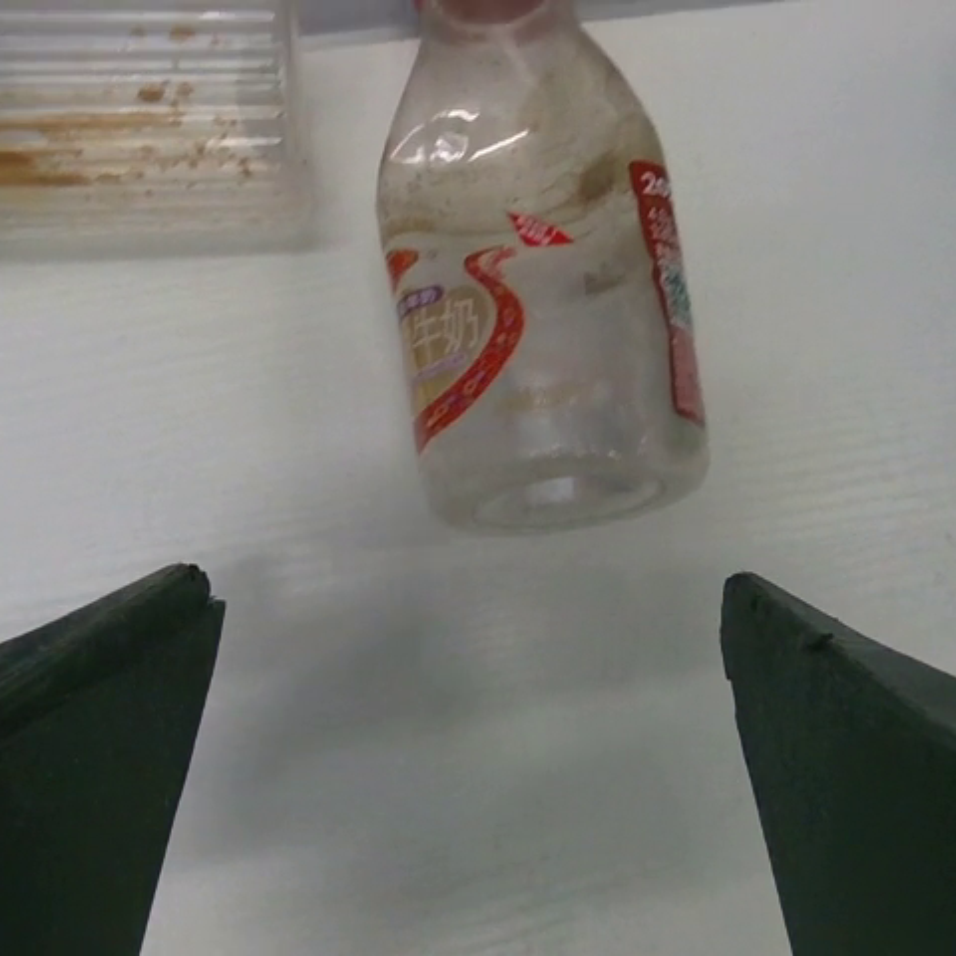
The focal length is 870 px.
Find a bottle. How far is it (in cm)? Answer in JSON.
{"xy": [524, 204], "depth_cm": 16.9}
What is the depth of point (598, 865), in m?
0.201
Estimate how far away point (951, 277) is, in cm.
23.0
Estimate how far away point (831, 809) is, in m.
0.099
